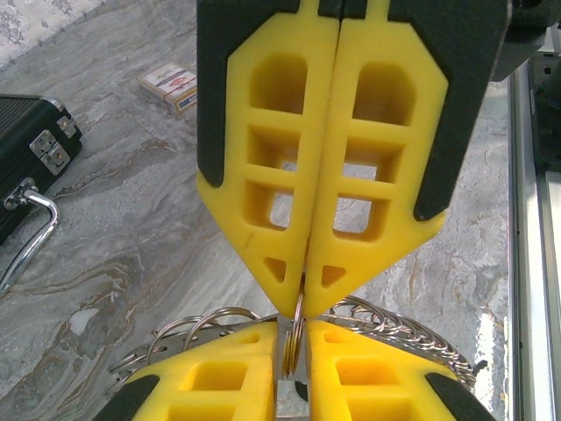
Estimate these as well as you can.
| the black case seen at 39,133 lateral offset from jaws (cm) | left: 24.0 |
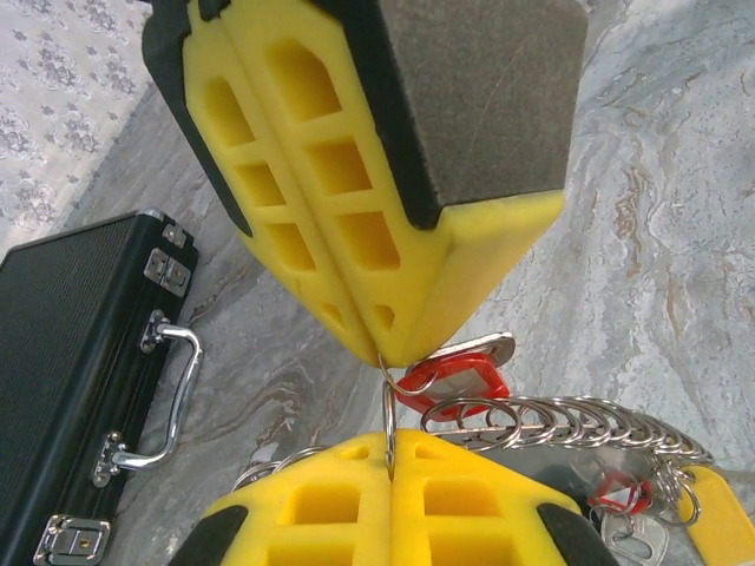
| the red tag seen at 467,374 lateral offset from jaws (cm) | right: 1.7 |
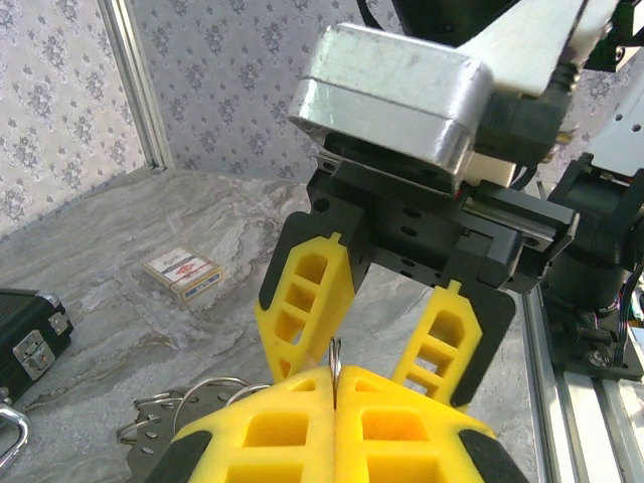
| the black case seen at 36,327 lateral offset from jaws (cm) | left: 26.5 |
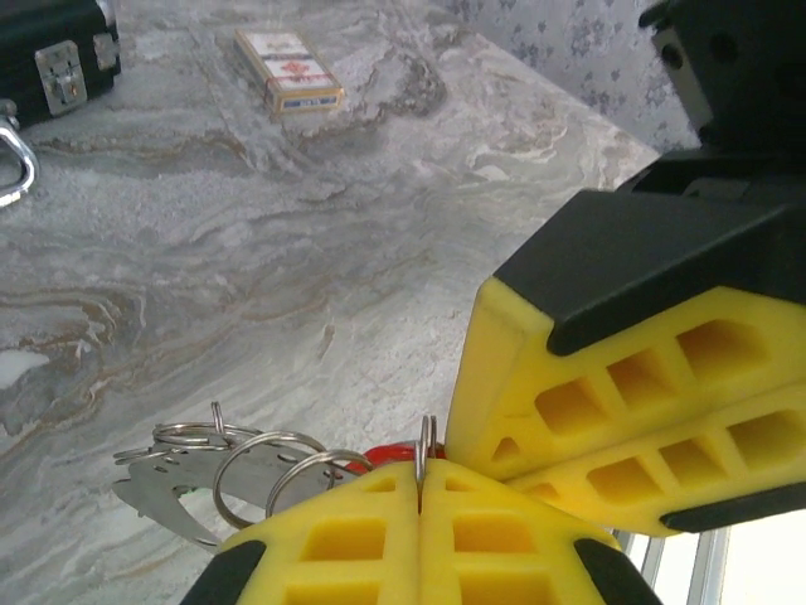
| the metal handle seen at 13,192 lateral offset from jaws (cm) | left: 22.3 |
